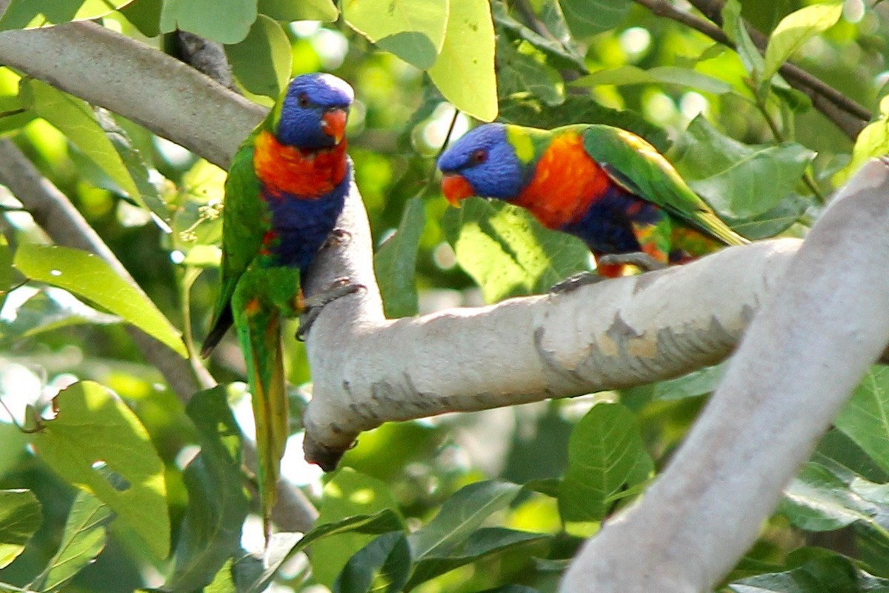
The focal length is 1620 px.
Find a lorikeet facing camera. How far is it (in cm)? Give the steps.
Location: (279, 241)
Opposite edges: (265, 529), (304, 77)
Span in pixels = √((304 - 265)² + (529 - 77)²) = 454 px
True span ≈ 27.8 cm
Depth = focal length · true span / span in pixels = 1620 · 27.8 / 454 = 99.2 cm
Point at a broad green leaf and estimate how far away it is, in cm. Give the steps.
Location: (107, 458)
Opposite edges: (59, 392), (168, 551)
Span in pixels = √((168 - 59)² + (551 - 392)²) = 193 px
True span ≈ 9.9 cm
Depth = focal length · true span / span in pixels = 1620 · 9.9 / 193 = 83.1 cm
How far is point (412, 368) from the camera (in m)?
0.724
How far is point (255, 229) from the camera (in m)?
1.012
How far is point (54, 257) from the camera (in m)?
0.831
